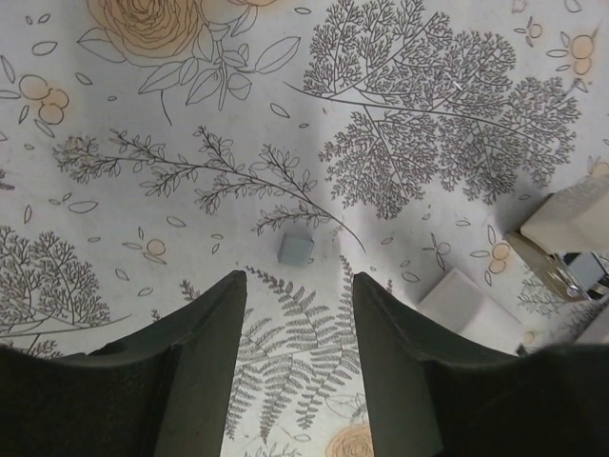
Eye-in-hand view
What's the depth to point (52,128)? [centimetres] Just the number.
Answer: 13.6
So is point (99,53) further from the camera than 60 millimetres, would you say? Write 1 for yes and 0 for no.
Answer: 1
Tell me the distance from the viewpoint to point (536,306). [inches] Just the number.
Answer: 7.8
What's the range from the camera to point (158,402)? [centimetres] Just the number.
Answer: 6.3
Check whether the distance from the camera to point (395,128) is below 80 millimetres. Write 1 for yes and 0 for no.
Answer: 0
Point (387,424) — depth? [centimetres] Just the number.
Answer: 9.0
